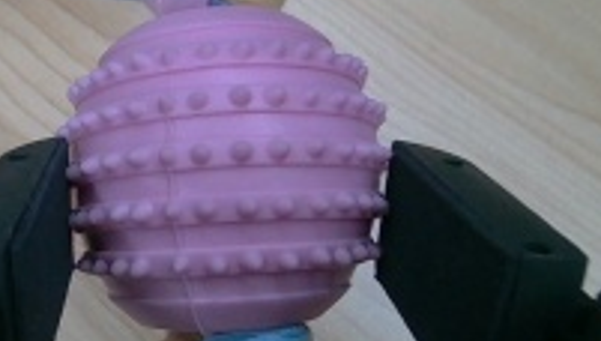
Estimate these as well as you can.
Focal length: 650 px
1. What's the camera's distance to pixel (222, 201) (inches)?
Roughly 3.5 in.
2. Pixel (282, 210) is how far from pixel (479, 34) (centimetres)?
Roughly 20.4 cm.
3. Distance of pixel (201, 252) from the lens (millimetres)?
Roughly 89 mm.
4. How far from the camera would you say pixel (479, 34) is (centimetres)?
Roughly 27.2 cm.
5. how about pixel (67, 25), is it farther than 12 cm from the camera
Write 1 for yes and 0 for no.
1
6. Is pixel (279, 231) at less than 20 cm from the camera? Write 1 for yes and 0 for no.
1
